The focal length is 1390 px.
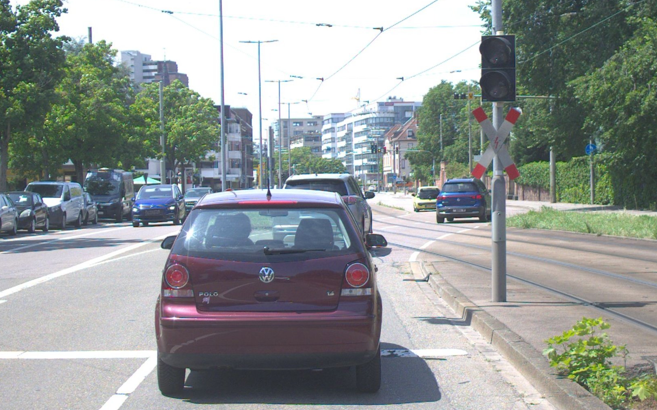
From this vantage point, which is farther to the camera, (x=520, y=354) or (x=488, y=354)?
(x=488, y=354)

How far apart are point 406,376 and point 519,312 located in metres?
3.98

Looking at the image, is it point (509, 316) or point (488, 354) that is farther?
point (509, 316)

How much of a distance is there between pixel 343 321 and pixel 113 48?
67216 mm

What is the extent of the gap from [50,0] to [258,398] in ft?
167

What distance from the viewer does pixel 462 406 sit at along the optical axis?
965 cm

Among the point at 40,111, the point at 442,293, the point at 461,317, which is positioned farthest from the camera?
the point at 40,111

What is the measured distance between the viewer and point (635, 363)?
10058 millimetres

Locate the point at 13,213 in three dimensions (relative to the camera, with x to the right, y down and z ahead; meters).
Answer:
(-10.20, 0.28, 45.18)

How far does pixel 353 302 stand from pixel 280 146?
4492 centimetres

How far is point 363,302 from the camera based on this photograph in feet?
30.4

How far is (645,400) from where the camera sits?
8.60 meters

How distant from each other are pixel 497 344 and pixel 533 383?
89.9 inches

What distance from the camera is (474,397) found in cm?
996

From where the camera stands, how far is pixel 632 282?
19.0 m

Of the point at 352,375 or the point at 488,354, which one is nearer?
the point at 352,375

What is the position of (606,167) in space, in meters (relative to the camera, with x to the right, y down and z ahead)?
(12.31, -1.67, 61.53)

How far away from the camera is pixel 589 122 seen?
61.6 m

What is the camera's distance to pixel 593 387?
957cm

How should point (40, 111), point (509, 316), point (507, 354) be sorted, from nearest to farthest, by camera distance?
1. point (507, 354)
2. point (509, 316)
3. point (40, 111)

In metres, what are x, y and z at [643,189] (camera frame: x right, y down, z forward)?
(13.92, -0.69, 61.47)

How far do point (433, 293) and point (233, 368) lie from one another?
9986 mm

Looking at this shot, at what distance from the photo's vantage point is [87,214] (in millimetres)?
56781
